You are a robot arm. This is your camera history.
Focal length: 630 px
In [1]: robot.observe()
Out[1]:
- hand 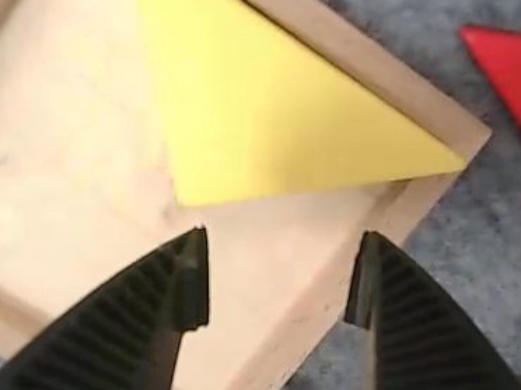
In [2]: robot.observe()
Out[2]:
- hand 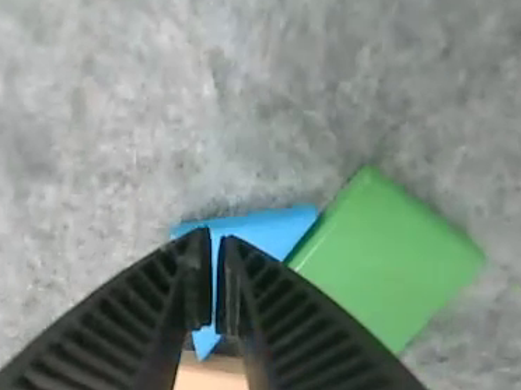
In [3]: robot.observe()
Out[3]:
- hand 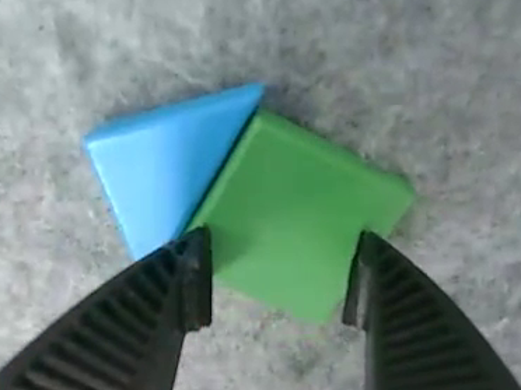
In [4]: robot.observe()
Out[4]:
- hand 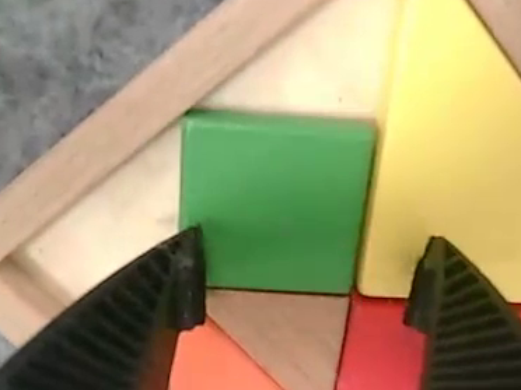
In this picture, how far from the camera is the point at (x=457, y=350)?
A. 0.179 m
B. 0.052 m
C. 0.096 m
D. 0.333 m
C
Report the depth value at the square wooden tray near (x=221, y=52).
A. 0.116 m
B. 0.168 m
A
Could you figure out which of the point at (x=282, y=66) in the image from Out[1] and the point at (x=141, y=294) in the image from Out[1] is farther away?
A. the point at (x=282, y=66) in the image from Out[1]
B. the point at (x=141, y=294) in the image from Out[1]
A
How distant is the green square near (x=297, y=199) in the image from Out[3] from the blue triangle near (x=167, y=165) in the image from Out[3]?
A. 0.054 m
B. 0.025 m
B
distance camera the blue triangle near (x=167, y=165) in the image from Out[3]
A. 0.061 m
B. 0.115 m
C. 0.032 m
B
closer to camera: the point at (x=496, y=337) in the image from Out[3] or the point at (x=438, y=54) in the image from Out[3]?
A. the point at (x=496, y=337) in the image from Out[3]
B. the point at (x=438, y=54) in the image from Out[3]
B
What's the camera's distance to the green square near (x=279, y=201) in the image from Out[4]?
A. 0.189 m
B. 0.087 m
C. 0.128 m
C
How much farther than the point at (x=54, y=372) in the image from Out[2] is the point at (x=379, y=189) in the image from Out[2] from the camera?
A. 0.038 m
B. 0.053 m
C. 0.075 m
B
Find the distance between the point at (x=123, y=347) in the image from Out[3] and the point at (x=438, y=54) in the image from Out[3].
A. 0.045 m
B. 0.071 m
B
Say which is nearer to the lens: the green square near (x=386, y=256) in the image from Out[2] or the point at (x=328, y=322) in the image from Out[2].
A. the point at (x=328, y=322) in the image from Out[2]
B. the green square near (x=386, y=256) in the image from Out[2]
A
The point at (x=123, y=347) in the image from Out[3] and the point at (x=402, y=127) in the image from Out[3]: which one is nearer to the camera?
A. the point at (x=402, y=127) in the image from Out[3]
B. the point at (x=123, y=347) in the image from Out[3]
B
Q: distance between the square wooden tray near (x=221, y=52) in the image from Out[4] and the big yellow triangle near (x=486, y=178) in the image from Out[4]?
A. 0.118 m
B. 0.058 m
B
